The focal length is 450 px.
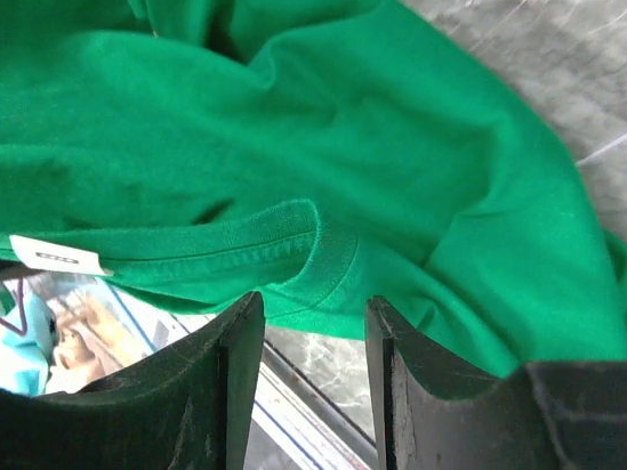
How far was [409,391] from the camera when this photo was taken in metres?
0.070

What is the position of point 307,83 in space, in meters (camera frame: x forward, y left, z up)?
(0.232, 0.003, 0.078)

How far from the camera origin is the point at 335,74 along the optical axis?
0.225 m

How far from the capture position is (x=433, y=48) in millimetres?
199

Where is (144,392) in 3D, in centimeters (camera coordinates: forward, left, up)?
(6.9, 2.6, -2.4)

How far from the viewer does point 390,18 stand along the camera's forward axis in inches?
8.13

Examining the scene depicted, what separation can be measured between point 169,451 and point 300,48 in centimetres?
20.7

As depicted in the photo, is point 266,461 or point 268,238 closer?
point 268,238

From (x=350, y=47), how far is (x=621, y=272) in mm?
163

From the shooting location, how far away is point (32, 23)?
275 millimetres

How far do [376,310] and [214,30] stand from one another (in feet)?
0.751

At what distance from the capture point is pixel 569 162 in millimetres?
186

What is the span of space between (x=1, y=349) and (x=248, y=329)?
73.2 centimetres

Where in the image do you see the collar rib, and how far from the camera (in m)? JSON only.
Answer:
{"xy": [323, 254], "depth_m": 0.177}

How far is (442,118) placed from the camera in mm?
201

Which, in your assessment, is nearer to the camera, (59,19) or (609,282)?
(609,282)

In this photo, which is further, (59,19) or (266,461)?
(266,461)

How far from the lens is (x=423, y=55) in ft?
0.655
